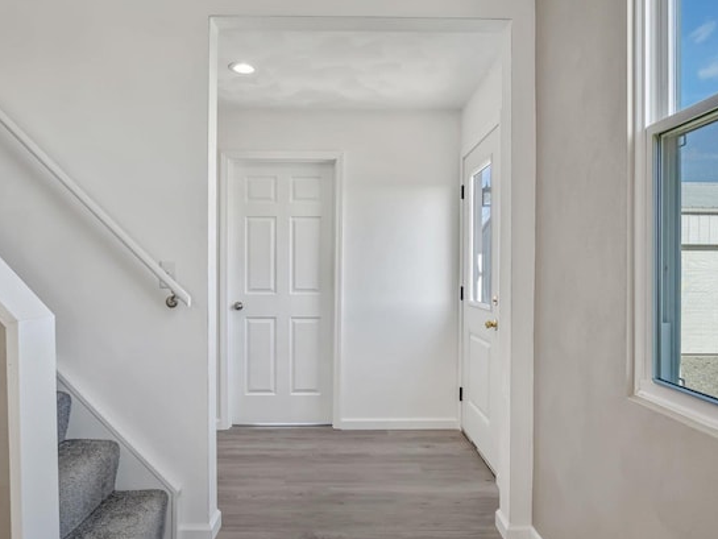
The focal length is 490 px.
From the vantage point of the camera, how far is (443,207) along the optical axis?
352 cm

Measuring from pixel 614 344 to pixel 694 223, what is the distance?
0.43 meters

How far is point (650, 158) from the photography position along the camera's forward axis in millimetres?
1353

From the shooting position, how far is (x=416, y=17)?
203 cm

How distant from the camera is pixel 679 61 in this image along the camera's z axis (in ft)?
4.26

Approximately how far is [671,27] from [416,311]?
243cm

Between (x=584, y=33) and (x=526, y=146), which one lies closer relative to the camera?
(x=584, y=33)

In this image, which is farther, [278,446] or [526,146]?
[278,446]

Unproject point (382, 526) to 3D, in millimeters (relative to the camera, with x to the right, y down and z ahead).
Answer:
(105, 1141, 2180)

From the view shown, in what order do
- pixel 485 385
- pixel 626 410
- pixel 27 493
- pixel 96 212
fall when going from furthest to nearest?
pixel 485 385
pixel 96 212
pixel 626 410
pixel 27 493

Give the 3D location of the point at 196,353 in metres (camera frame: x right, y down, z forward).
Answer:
(-0.67, 0.35, 2.02)

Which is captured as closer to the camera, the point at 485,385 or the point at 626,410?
the point at 626,410

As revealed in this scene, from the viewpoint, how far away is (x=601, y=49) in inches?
61.1

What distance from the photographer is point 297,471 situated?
2758mm

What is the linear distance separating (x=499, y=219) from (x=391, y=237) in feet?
4.48

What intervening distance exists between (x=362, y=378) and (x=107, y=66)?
2447 millimetres

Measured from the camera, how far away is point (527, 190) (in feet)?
6.74

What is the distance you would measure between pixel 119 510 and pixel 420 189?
2.60m

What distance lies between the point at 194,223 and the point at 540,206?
142cm

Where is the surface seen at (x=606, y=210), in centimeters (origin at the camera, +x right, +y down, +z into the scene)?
(77, -18, 152)

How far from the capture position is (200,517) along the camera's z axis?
2036 mm

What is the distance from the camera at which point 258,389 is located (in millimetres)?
3600

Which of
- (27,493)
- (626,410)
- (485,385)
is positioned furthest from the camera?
(485,385)
